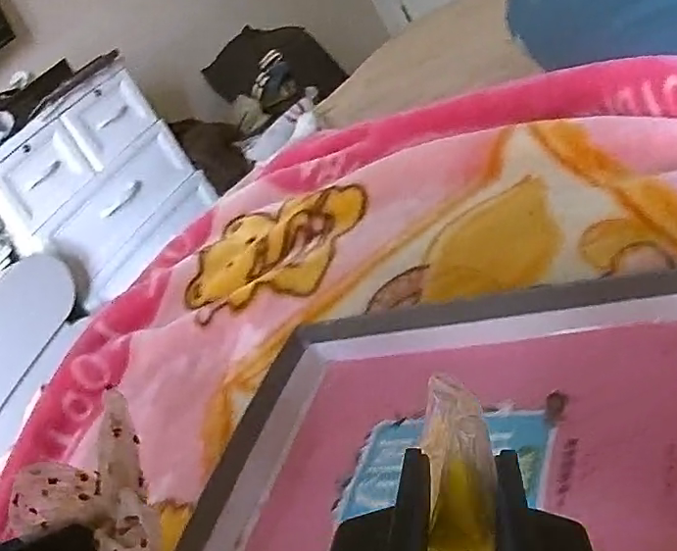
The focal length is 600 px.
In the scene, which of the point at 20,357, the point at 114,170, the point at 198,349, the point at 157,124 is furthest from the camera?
the point at 157,124

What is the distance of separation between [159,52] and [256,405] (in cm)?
205.5

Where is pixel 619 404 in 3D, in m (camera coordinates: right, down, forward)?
(0.152, 0.070, 0.296)

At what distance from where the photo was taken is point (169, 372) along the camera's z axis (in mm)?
586

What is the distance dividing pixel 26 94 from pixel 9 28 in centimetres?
29.2

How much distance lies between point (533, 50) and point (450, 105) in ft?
0.585

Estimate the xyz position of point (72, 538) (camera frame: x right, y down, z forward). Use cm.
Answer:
(-12.1, 10.8, 22.5)

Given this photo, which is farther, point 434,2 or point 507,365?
point 434,2

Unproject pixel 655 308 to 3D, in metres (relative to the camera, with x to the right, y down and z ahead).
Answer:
(0.187, 0.018, 0.321)

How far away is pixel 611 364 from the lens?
32.2 centimetres

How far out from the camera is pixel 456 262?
489 millimetres

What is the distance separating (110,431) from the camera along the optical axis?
24.8cm

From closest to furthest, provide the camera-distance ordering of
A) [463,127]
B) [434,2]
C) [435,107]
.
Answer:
1. [463,127]
2. [435,107]
3. [434,2]

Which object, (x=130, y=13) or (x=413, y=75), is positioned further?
(x=130, y=13)

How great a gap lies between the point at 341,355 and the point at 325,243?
201mm

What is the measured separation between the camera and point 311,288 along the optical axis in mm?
577

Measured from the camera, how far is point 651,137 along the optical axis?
1.448 ft

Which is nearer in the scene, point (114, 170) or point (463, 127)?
point (463, 127)

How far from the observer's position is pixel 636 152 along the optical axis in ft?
1.476

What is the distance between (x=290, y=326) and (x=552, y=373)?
0.263m

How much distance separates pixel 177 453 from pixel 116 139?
4.277 feet

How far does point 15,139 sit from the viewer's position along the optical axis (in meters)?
1.324

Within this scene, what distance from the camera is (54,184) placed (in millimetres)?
1410
